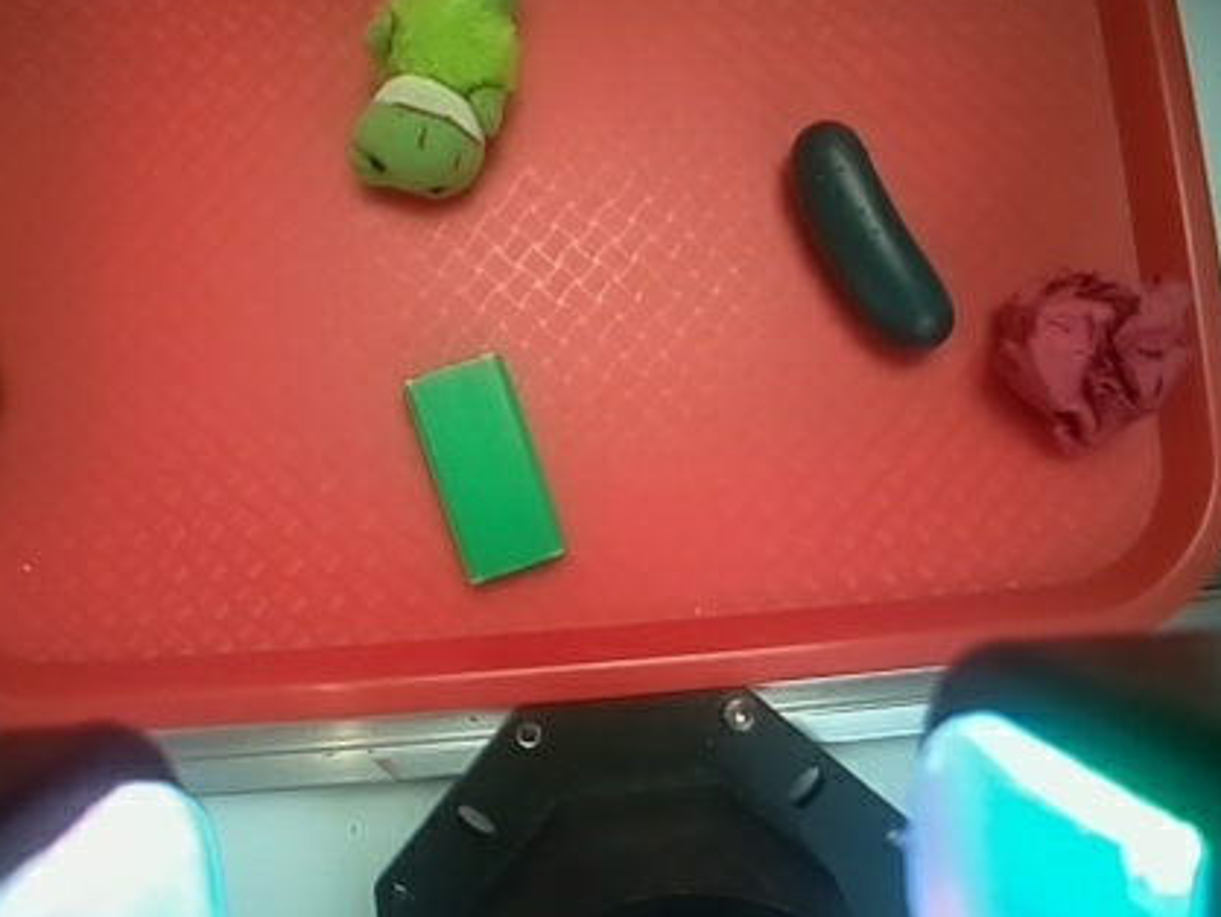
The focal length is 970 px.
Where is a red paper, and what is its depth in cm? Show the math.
Pixel: (1088, 351)
Edges: (993, 357), (1182, 367)
Apparent size = √((1182 − 993)² + (367 − 357)²) = 189 px
Physical size ≈ 5.1 cm
Distance = focal length × physical size ÷ apparent size = 970 × 5.1 ÷ 189 = 26.2 cm
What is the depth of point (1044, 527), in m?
0.298
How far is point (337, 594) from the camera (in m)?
0.294
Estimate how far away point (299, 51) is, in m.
0.305
